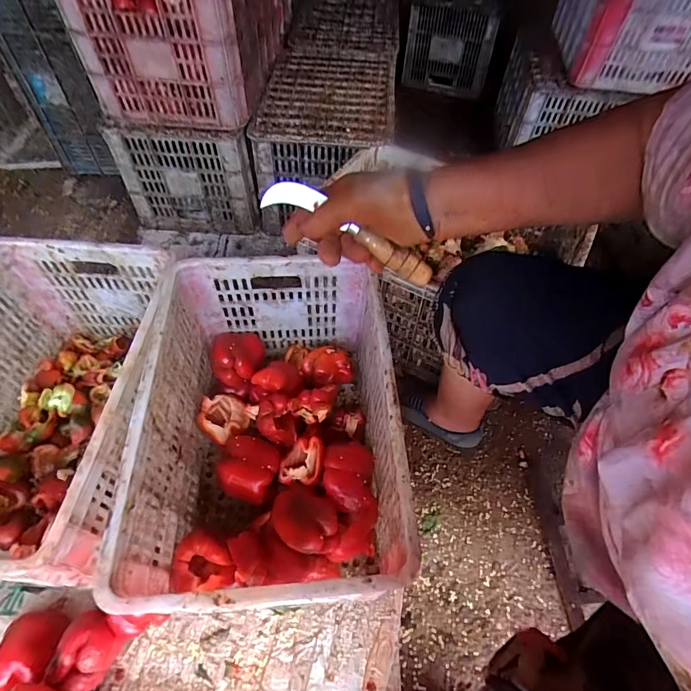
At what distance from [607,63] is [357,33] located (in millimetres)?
719

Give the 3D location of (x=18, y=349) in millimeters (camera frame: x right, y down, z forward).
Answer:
(-636, 9, 806)

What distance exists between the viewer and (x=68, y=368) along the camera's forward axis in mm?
854

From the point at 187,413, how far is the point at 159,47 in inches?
28.85

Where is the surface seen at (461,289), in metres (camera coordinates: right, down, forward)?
(0.132, -0.063, 0.472)

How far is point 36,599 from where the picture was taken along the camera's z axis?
0.660 metres

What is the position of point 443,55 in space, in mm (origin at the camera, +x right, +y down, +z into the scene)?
(364, -1080, 1539)

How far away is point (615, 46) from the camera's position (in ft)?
3.343

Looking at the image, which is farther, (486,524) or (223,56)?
(223,56)

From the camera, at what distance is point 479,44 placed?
1.427 meters

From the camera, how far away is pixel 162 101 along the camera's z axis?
3.016 feet

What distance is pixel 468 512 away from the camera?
76.3 cm

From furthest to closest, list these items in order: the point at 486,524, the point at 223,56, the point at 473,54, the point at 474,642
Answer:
1. the point at 473,54
2. the point at 223,56
3. the point at 486,524
4. the point at 474,642

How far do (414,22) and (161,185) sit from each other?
1.050m

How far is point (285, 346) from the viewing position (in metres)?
0.917

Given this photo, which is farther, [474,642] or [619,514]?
[474,642]

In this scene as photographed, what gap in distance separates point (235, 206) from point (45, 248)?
48.6 cm

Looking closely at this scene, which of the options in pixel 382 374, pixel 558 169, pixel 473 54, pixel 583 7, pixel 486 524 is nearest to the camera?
pixel 558 169

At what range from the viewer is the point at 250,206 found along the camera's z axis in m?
1.107

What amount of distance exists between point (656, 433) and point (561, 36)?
1346mm

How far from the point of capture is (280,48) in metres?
1.163

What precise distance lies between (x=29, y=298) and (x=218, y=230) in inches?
19.79

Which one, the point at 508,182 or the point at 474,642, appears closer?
the point at 508,182
